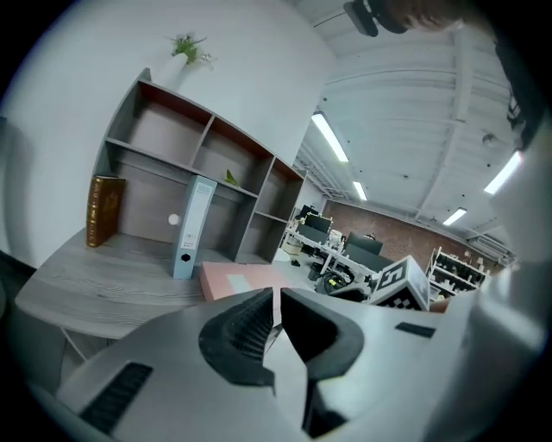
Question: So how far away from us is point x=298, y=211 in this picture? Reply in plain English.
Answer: In this image, the depth of point x=298, y=211 is roughly 4.68 meters.

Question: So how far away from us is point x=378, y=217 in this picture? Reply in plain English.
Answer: In this image, the depth of point x=378, y=217 is roughly 3.88 meters.

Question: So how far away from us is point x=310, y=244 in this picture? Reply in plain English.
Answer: In this image, the depth of point x=310, y=244 is roughly 2.59 meters.

